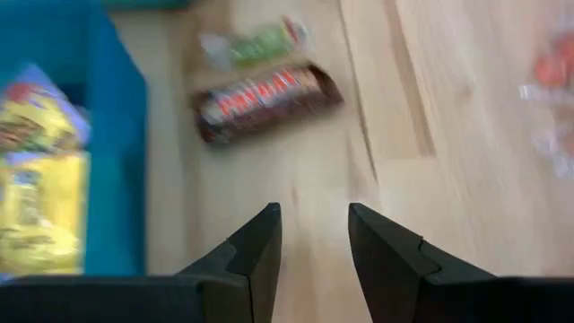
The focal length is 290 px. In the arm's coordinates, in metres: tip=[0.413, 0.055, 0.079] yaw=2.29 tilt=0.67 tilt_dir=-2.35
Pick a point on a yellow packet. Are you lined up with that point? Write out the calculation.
Yellow packet: pixel (42, 205)
Where the gripper would land if lowered vertically: (313, 234)
Offset right in the picture ~ -0.160 m
Offset up in the picture ~ 0.016 m
Picture right, in the arm's axes = (cos(yaw), sin(yaw)) = (cos(2.29), sin(2.29)) = (-0.659, 0.752)
Picture up, in the arm's axes = (-sin(yaw), cos(yaw)) = (-0.752, -0.659)
Move = offset right * picture right + offset up * picture up = -0.160 * (-0.659, 0.752) + 0.016 * (-0.752, -0.659) = (0.093, -0.131) m
Goal = tip + move = (0.413, 0.055) + (0.093, -0.131) = (0.506, -0.076) m
Length of the move = sqrt(0.093**2 + (-0.131)**2) = 0.161 m
Lined up (within 0.02 m)? 0.161 >= 0.02, so no
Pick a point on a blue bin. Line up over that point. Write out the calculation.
Blue bin: pixel (58, 35)
Where the gripper would land if lowered vertically: (313, 234)
Offset right in the picture ~ -0.157 m
Offset up in the picture ~ 0.119 m
Picture right, in the arm's axes = (cos(yaw), sin(yaw)) = (cos(2.29), sin(2.29)) = (-0.659, 0.752)
Picture up, in the arm's axes = (-sin(yaw), cos(yaw)) = (-0.752, -0.659)
Move = offset right * picture right + offset up * picture up = -0.157 * (-0.659, 0.752) + 0.119 * (-0.752, -0.659) = (0.014, -0.196) m
Goal = tip + move = (0.413, 0.055) + (0.014, -0.196) = (0.427, -0.141) m
Length of the move = sqrt(0.014**2 + (-0.196)**2) = 0.196 m
Lined up before moving (within 0.02 m)? 0.196 >= 0.02, so no
